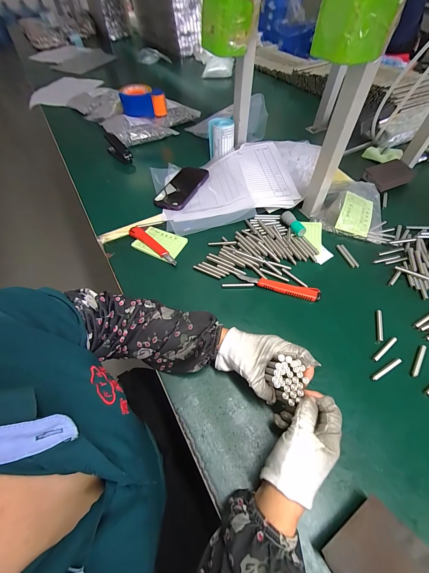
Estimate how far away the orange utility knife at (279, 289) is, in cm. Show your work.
Edge pixels: (238, 278), (320, 295)
True size parallel to the image plane: about 15.2 cm
Size in pixels = sqrt((320 - 238)^2 + (295 - 278)^2) = 84 px
Focal length: about 250 px
Depth = focal length * true size / size in pixels = 250 * 15.2 / 84 = 45.2 cm
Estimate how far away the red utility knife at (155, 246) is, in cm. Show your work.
Edge pixels: (129, 229), (176, 262)
True size parallel to the image plane: about 11.6 cm
Size in pixels = sqrt((176 - 129)^2 + (262 - 229)^2) = 57 px
Depth = focal length * true size / size in pixels = 250 * 11.6 / 57 = 50.9 cm
